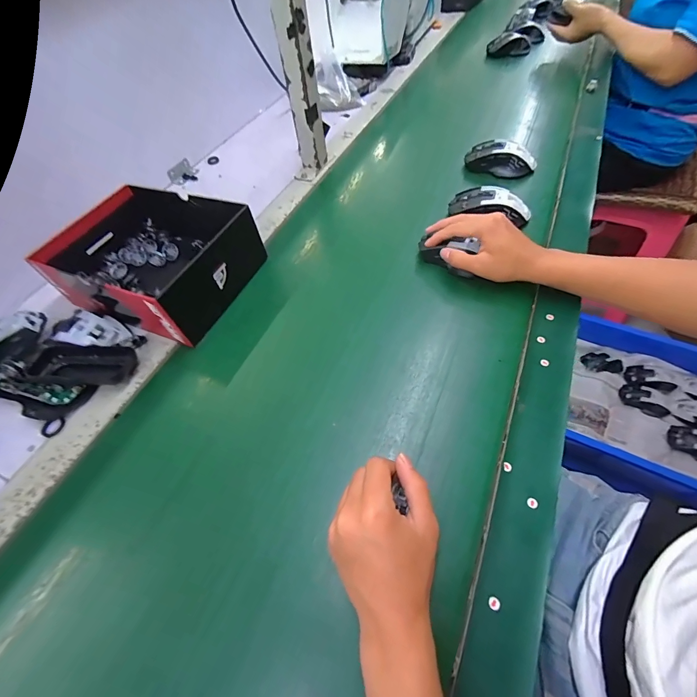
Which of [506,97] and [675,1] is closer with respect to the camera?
[675,1]

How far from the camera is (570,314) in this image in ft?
1.357

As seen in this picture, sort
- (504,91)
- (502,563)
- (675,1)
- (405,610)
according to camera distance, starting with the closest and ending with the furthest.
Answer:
(405,610) < (502,563) < (675,1) < (504,91)

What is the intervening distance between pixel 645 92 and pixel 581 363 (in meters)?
0.653

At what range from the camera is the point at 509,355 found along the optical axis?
0.398 metres

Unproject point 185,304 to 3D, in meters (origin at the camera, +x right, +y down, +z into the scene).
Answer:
(-0.199, -0.054, 0.423)

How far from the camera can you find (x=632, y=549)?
367 mm

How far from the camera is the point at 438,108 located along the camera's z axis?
3.325ft

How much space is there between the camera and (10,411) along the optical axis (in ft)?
1.351

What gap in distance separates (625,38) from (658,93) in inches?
5.60

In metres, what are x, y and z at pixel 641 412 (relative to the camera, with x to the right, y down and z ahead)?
(0.741, 0.161, 0.875)

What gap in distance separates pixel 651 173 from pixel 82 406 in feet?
4.246

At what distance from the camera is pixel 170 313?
40.6cm

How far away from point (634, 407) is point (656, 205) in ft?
1.745

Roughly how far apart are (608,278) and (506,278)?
0.104 metres

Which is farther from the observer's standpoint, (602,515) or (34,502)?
(602,515)

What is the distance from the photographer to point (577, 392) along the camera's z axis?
0.924 m

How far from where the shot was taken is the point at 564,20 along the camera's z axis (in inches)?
32.51

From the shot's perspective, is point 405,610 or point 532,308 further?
point 532,308

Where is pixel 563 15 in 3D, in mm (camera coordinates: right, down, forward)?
(509, -788, 820)

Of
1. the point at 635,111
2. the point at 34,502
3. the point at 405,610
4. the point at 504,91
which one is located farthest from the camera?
the point at 504,91

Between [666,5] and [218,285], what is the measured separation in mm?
1054

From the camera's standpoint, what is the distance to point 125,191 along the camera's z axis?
0.539 m
